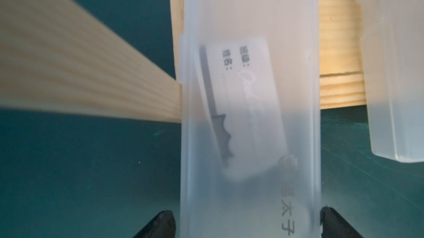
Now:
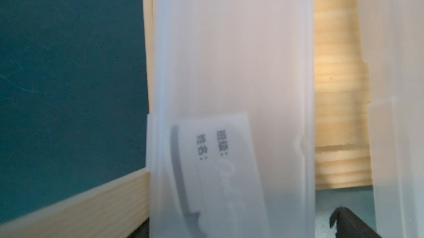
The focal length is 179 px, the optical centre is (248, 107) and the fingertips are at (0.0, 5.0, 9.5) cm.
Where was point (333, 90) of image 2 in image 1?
[332, 28]
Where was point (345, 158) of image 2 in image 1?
[344, 81]
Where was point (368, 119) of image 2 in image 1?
[361, 49]
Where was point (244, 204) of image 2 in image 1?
[262, 107]
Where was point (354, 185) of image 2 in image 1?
[352, 104]
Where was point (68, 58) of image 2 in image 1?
[90, 5]
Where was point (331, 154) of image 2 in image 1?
[332, 79]
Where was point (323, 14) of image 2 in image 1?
out of view
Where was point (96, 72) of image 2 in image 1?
[118, 18]
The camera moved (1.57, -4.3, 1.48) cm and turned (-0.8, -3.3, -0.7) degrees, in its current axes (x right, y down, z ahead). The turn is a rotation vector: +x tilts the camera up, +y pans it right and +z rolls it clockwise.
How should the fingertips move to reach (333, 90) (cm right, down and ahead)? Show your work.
Same point in image 1: (332, 28)
Lens distortion: small
Without the rotation = (332, 28) rotated by (0.8, 3.3, 0.7) degrees = (347, 24)
Parallax in y = 24 - 90 = -66 px
Pixels from centre = 24 - 107 = -83 px
Depth = (focal length * move down - pixels from centre * move ahead) / parallax = (179 * (-4.3) - (-83) * 1.48) / (-66) = (-769.7 - (-122.84)) / (-66) = -646.86 / (-66) = 9.8 cm
Right of the camera = (x - centre x) * depth / focal length = (333 - 248) * 9.8 / 179 = 4.7 cm
Down from the camera = (y - centre y) * depth / focal length = (90 - 107) * 9.8 / 179 = -0.9 cm
From the fingertips = (right, down, depth) - fingertips = (4.7, -0.9, 9.8) - (0.0, 5.0, 9.5) = (4.7, -5.9, 0.3) cm
Would closing now pinch that exact spot? no
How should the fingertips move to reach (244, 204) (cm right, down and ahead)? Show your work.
Same point in image 1: (262, 107)
Lens distortion: small
Without the rotation = (262, 107) rotated by (0.8, 3.3, 0.7) degrees = (272, 105)
Parallax in y = 105 - 204 = -99 px
Pixels from centre = 105 - 107 = -2 px
Depth = (focal length * move down - pixels from centre * move ahead) / parallax = (179 * (-4.3) - (-2) * 1.48) / (-99) = (-769.7 - (-2.96)) / (-99) = -766.74 / (-99) = 7.7 cm
Right of the camera ~ -0.2 cm
Down from the camera ~ 3.9 cm
From the fingertips = (right, down, depth) - fingertips = (-0.2, 3.9, 7.7) - (0.0, 5.0, 9.5) = (-0.2, -1.1, -1.8) cm
Would closing now pinch that exact spot? no
